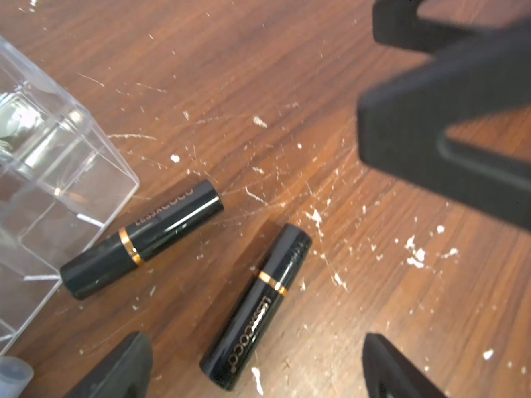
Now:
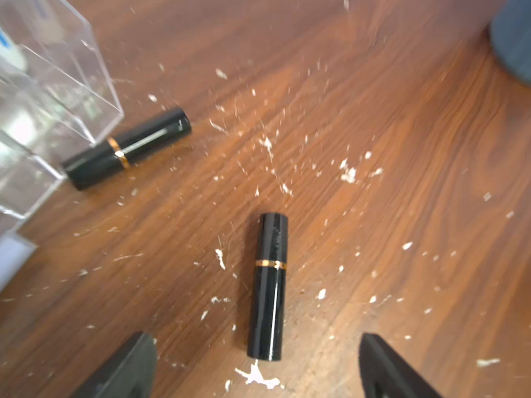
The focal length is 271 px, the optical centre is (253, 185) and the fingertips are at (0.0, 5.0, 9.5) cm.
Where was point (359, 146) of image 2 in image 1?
[429, 217]
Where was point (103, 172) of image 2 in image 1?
[112, 276]
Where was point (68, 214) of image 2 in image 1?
[71, 325]
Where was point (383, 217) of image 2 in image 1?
[459, 315]
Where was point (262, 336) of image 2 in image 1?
out of view
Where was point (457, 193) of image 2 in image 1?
out of view
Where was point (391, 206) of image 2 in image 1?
[469, 300]
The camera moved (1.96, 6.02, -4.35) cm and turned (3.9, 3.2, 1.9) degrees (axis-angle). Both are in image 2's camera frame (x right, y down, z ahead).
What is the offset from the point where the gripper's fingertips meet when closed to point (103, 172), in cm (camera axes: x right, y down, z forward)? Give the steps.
Match in image 1: (112, 276)
Lens distortion: small
Without the rotation = (112, 276) rotated by (-3.9, -3.2, -1.9) degrees = (92, 306)
Disparity in y = 306 - 172 = 134 px
Pixels from centre = 306 - 185 = 121 px
Depth = (focal length × move down - pixels from centre × move ahead) / disparity = (271 × 6.02 - 121 × (-4.35)) / 134 = (1631.42 - (-526.35)) / 134 = 2157.77 / 134 = 16.1 cm
Right of the camera = (x - centre x) × depth / focal length = (103 - 253) × 16.1 / 271 = -8.9 cm
Down from the camera = (y - centre y) × depth / focal length = (172 - 185) × 16.1 / 271 = -0.8 cm
From the fingertips = (right, down, depth) - fingertips = (-8.9, -0.8, 16.1) - (0.0, 5.0, 9.5) = (-8.9, -5.8, 6.6) cm
Between the fingers? no
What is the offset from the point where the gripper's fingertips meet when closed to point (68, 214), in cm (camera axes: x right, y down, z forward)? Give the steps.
Match in image 1: (71, 325)
Lens distortion: small
Without the rotation = (71, 325) rotated by (-3.9, -3.2, -1.9) degrees = (46, 363)
Disparity in y = 363 - 214 = 149 px
Pixels from centre = 363 - 185 = 178 px
Depth = (focal length × move down - pixels from centre × move ahead) / disparity = (271 × 6.02 - 178 × (-4.35)) / 149 = (1631.42 - (-774.3)) / 149 = 2405.72 / 149 = 16.1 cm
Right of the camera = (x - centre x) × depth / focal length = (68 - 253) × 16.1 / 271 = -11.0 cm
Down from the camera = (y - centre y) × depth / focal length = (214 - 185) × 16.1 / 271 = 1.7 cm
From the fingertips = (right, down, depth) - fingertips = (-11.0, 1.7, 16.1) - (0.0, 5.0, 9.5) = (-11.0, -3.3, 6.6) cm
Between the fingers? no
